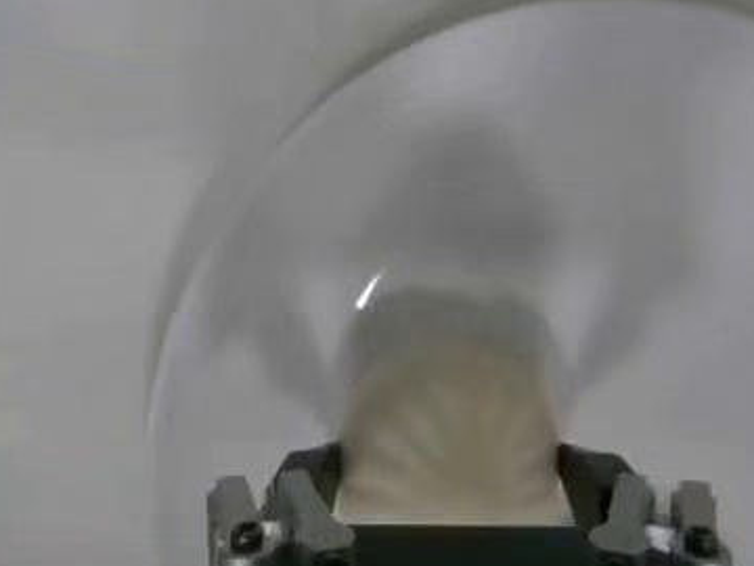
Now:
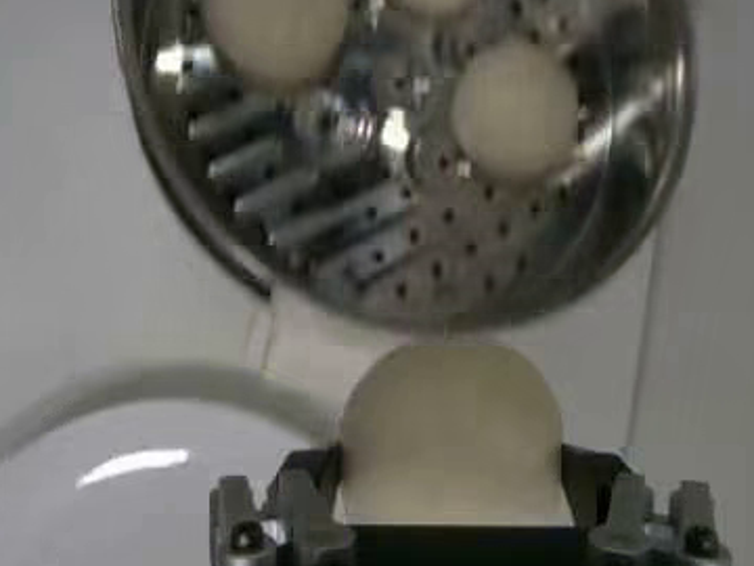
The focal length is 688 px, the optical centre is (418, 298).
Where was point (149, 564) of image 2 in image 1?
[545, 352]
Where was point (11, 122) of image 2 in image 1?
out of view
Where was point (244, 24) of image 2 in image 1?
out of view
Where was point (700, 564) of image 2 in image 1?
on the gripper
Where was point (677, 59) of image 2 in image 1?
out of view
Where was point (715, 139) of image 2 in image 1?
out of view
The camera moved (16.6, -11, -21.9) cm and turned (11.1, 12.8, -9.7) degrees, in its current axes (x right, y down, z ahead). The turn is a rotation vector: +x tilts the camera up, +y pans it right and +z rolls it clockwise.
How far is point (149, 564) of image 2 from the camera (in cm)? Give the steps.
Same point in image 1: (545, 352)
Lens distortion: small
Without the rotation = (545, 352) rotated by (-11.1, -12.8, 9.7) degrees = (369, 496)
Parallax in x = 369 − 149 = 220 px
Pixels from centre = 369 − 418 = -49 px
Depth = (focal length × move right − pixels from centre × move ahead) ÷ parallax = (688 × 16.6 − (-49) × (-21.9)) ÷ 220 = (11420.8 − 1073.1) ÷ 220 = 10347.7 ÷ 220 = 47.0 cm
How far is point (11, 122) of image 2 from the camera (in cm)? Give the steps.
Same point in image 1: out of view, so can't triangulate
Depth ≈ 46.4 cm
